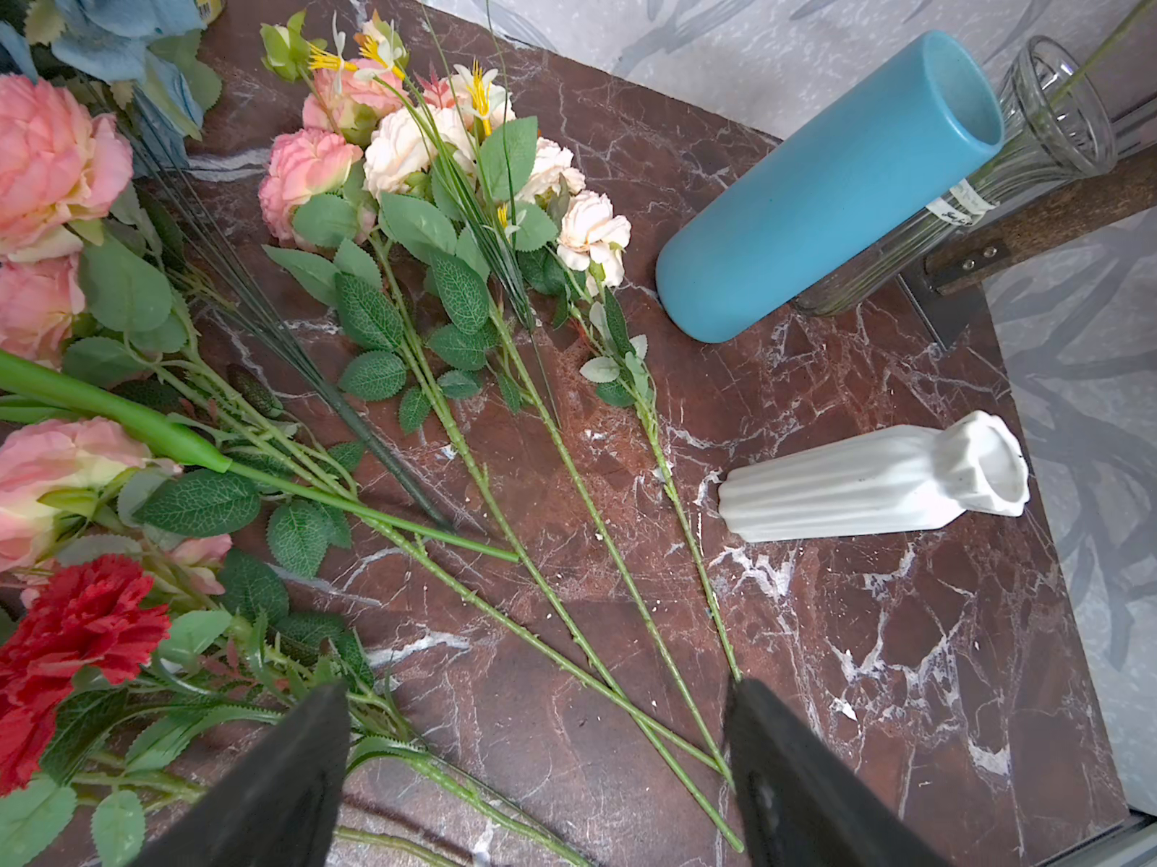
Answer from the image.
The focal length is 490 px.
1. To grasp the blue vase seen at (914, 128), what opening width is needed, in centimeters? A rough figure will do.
8 centimeters.
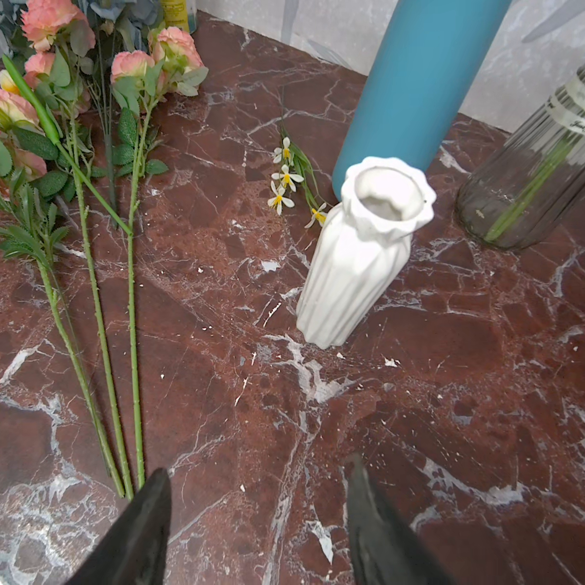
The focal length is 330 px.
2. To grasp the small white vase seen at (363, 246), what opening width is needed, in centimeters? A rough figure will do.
5 centimeters.
